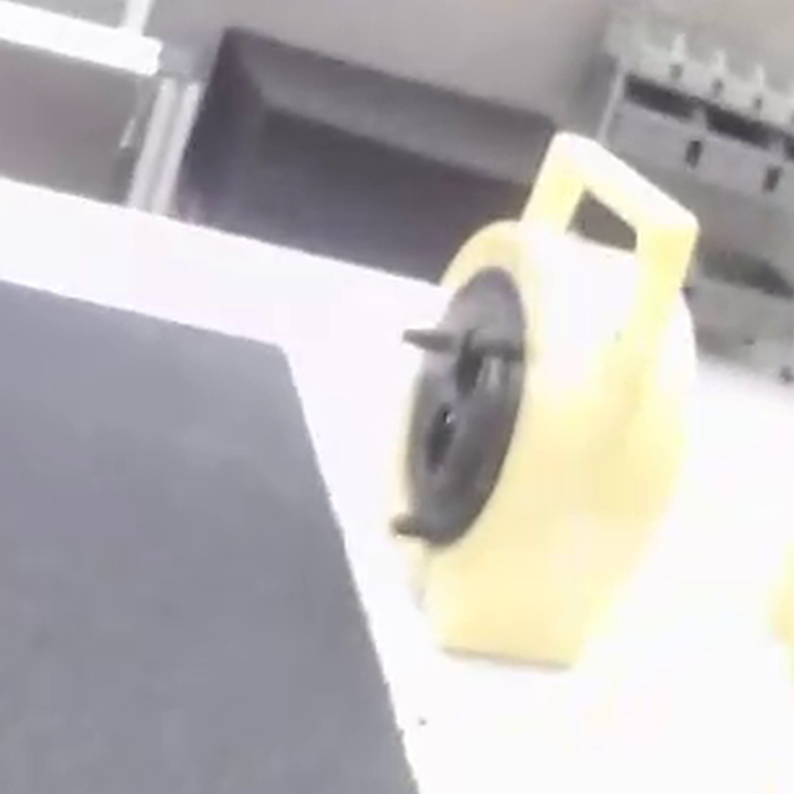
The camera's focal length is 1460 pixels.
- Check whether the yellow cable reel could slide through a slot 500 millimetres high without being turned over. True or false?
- true
